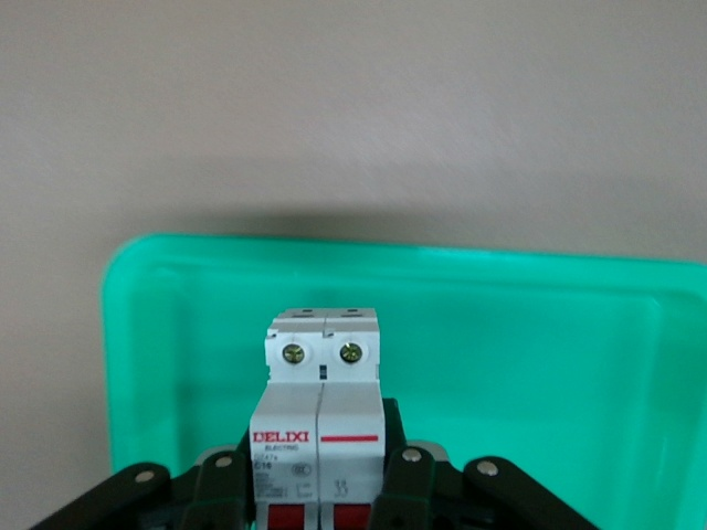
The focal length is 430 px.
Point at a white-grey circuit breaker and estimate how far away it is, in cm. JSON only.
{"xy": [317, 422], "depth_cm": 12.0}
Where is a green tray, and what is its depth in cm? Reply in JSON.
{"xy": [560, 364], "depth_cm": 24.9}
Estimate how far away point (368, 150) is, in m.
0.232
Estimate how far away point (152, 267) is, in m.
0.226
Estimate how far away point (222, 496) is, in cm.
9.6
